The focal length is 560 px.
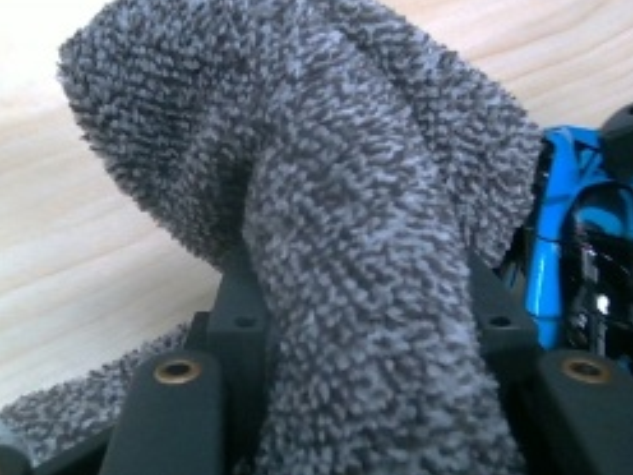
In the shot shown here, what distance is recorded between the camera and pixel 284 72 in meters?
0.09

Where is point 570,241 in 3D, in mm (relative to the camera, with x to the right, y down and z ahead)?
(72, 1, 159)

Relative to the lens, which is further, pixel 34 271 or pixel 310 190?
pixel 34 271

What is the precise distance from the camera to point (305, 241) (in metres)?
0.08

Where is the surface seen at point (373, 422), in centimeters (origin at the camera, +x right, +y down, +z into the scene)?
(0.6, 2.1, 6.2)

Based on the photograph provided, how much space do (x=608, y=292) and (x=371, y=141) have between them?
4.08 inches

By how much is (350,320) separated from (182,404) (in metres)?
0.02

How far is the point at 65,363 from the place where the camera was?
139 millimetres

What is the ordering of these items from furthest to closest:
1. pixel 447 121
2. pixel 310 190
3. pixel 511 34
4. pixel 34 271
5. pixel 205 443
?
pixel 511 34 > pixel 34 271 > pixel 447 121 > pixel 310 190 > pixel 205 443

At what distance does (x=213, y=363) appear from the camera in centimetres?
7.1

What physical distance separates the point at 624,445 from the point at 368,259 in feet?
0.11

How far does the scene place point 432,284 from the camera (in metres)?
0.07

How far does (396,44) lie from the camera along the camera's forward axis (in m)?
0.10

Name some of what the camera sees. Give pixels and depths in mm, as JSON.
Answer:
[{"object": "grey terry cloth", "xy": [315, 134], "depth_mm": 82}]

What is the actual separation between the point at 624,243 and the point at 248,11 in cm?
12.8

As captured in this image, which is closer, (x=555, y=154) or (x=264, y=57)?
(x=264, y=57)

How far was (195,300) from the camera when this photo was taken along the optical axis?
0.15 m

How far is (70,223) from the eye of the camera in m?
0.16
